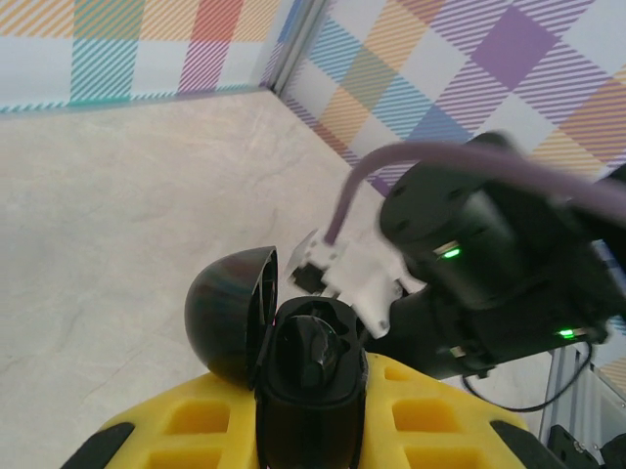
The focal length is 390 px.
Prompt: Give a pixel on the black charging case, and its distance along the optical axis in mm.
Response: (311, 354), 68 mm

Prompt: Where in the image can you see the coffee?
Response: I can't see the coffee here.

